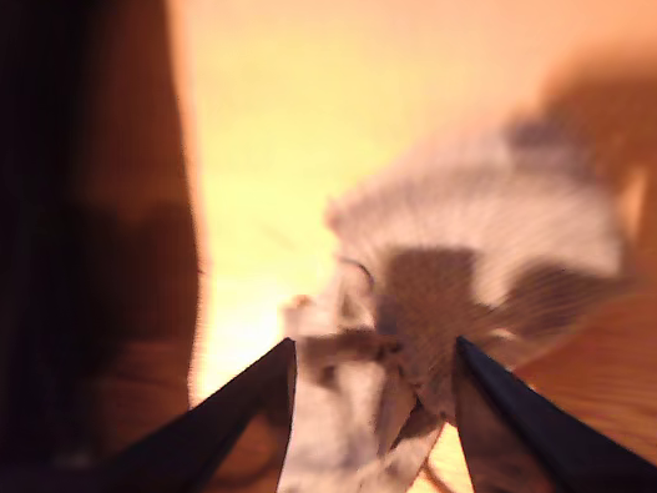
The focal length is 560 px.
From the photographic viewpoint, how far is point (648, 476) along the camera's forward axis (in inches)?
2.20

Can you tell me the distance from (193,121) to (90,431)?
0.129m

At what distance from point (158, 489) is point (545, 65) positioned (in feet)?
0.601

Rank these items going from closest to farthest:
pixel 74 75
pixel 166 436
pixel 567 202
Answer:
pixel 166 436 → pixel 567 202 → pixel 74 75

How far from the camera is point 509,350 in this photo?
0.194m

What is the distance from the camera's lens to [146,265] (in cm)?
22.8

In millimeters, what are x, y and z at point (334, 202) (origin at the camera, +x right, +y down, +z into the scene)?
(2, -16, 212)

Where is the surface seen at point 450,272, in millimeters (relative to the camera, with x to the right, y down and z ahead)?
(43, 9, 198)

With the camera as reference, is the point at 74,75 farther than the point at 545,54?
Yes

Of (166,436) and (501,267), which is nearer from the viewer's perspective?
(166,436)

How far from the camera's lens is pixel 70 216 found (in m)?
0.235

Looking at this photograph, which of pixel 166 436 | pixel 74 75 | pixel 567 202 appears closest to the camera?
pixel 166 436

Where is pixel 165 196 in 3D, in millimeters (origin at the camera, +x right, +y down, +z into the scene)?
(-64, -20, 227)

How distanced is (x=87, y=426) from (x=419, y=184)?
0.161 metres

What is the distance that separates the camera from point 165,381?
8.88 inches

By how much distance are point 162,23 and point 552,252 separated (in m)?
0.172

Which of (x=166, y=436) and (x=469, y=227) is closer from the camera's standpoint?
(x=166, y=436)

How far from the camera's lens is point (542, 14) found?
19.3 cm

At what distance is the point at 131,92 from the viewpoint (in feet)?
0.751

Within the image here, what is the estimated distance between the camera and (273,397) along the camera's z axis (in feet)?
0.359

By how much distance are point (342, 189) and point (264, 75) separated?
0.053m

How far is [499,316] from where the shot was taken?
19.5 cm

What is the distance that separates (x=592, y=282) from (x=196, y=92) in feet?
0.535
